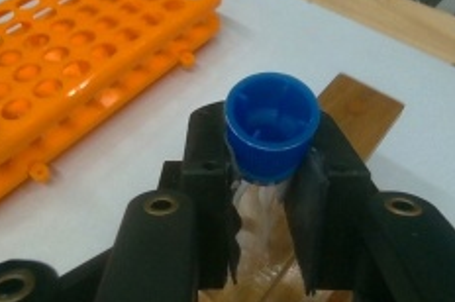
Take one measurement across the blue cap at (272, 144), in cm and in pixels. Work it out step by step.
Actual size: about 2.2 cm
Edge pixels: (272, 73), (272, 183)
Apparent size = 183 - 73 = 110 px
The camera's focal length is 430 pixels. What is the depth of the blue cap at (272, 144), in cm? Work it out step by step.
Depth = focal length * actual size / apparent size = 430 * 2.2 / 110 = 8.6 cm
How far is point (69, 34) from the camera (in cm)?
29.6
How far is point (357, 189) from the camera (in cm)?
7.4
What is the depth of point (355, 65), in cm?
34.1
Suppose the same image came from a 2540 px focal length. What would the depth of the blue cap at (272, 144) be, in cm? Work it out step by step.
Depth = focal length * actual size / apparent size = 2540 * 2.2 / 110 = 50.8 cm
